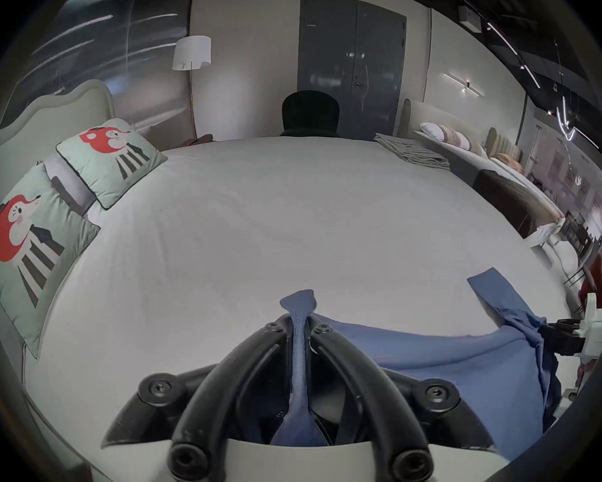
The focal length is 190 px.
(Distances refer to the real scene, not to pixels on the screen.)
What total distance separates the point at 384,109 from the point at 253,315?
9.590 feet

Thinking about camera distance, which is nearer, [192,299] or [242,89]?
[192,299]

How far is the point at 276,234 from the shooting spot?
1.071 ft

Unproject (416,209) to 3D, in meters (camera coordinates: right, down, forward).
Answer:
(0.291, -0.079, 0.410)

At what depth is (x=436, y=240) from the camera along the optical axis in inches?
12.91

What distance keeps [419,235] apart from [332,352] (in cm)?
35.6

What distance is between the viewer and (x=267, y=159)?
60.2cm

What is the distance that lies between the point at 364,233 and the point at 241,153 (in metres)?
0.58

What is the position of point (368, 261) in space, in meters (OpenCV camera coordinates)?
(0.107, 0.032, 0.285)

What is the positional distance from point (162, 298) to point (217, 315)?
0.324 ft

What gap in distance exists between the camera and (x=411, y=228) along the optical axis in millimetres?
351

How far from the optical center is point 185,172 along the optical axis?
54.3cm

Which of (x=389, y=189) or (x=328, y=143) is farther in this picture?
(x=328, y=143)

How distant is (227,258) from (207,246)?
0.166 ft

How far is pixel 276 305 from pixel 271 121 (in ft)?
7.89

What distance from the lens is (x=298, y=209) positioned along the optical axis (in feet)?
1.26

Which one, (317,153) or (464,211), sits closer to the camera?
(464,211)

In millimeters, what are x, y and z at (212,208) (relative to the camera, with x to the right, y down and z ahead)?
(-196, -72, 382)

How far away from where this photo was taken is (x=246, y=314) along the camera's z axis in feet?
0.71

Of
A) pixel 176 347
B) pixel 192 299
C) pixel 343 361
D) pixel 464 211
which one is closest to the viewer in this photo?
pixel 343 361

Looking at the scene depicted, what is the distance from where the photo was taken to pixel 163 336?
0.590 ft

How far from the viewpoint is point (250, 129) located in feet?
6.64

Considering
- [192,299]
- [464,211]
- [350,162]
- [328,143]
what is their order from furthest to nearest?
[328,143]
[350,162]
[464,211]
[192,299]
